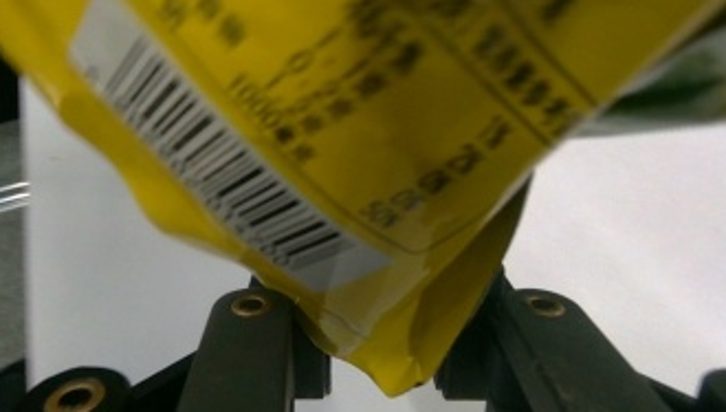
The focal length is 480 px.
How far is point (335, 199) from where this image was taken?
0.05m

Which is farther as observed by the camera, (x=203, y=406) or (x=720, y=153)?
(x=720, y=153)

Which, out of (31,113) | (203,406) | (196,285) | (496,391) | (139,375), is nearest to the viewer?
(203,406)

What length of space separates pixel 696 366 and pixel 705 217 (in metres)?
0.07

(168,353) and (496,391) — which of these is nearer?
(496,391)

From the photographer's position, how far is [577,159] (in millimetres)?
217

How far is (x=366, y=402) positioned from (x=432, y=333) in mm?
80

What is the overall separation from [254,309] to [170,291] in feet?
0.34

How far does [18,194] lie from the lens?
104.6 cm

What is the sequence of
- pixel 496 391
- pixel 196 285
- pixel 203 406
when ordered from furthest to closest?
pixel 196 285 > pixel 496 391 > pixel 203 406

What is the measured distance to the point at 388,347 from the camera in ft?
0.25

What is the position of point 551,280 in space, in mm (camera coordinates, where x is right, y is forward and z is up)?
(66, 172, -26)

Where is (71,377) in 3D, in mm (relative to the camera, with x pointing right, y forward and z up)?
(-38, 59, -22)

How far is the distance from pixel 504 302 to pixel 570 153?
164 millimetres

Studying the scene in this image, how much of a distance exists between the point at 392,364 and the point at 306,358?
0.047 ft

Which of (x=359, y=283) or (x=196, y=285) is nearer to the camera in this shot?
(x=359, y=283)

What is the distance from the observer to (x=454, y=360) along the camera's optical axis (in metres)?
0.08

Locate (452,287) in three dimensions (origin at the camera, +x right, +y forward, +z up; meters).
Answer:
(0.012, 0.067, -0.011)

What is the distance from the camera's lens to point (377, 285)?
2.48 inches

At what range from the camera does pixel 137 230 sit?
179mm

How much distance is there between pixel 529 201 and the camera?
19.8 centimetres

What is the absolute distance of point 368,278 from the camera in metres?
0.06

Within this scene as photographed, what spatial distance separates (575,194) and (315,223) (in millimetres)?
172
